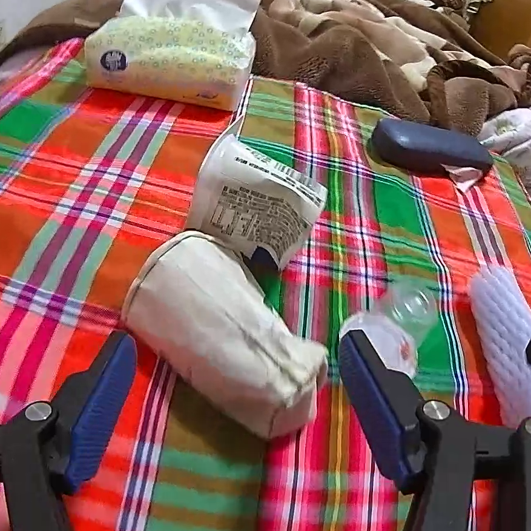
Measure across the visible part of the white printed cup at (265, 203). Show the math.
Real size ≈ 5.7 cm
Opposite edges: (199, 171), (312, 227)
Size in the image = √((312 - 199)² + (227 - 171)²) = 126 px
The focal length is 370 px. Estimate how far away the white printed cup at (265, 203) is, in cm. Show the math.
Depth = focal length · real size / size in the image = 370 · 5.7 / 126 = 16.7 cm
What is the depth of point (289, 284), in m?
0.196
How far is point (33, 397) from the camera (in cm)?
12.8
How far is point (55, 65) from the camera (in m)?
0.304
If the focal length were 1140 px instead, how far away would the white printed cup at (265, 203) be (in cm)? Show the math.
Depth = focal length · real size / size in the image = 1140 · 5.7 / 126 = 51.6 cm
